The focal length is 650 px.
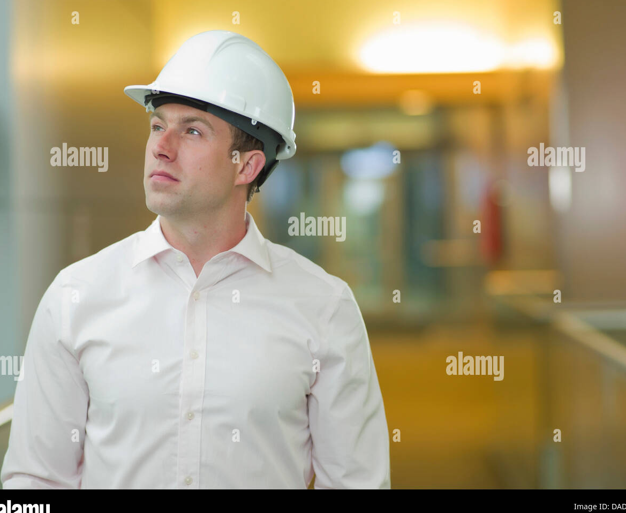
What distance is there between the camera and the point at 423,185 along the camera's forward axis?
489 centimetres

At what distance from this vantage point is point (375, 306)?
514cm

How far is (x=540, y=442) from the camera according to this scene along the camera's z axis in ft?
10.9

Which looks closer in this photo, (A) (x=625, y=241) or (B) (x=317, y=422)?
(B) (x=317, y=422)

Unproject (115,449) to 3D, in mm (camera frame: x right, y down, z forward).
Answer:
(-389, 381, 1294)

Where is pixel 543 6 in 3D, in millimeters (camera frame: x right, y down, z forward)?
(1135, -1234, 3204)

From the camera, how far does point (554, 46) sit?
131 inches

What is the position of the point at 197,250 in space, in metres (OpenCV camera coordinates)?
(-0.25, -0.01, 1.39)

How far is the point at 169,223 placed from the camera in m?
1.39

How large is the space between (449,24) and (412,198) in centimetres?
192

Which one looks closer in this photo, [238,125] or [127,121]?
[238,125]

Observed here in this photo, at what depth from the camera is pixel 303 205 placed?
404 centimetres

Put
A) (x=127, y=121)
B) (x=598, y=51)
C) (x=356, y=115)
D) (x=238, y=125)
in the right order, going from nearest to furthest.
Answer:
1. (x=238, y=125)
2. (x=127, y=121)
3. (x=598, y=51)
4. (x=356, y=115)

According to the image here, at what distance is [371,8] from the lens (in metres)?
2.60

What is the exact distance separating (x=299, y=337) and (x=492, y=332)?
3337 millimetres

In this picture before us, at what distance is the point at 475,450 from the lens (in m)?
3.23

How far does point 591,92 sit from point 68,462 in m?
2.69

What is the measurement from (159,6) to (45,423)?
1.52m

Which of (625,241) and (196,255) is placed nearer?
(196,255)

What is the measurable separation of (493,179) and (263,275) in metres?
3.70

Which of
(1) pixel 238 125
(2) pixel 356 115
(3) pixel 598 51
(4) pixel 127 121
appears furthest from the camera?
(2) pixel 356 115

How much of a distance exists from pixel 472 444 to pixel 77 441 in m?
2.37

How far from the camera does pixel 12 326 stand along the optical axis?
1.90m
